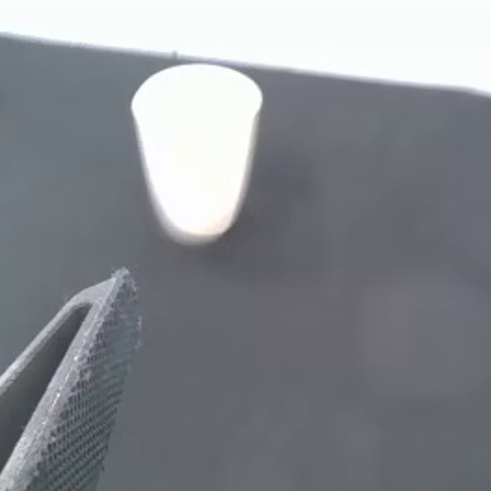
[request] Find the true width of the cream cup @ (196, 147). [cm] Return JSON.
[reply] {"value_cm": 7.8}
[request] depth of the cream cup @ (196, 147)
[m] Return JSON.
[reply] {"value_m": 0.389}
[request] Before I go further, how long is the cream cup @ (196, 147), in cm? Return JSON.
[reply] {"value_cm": 12.7}
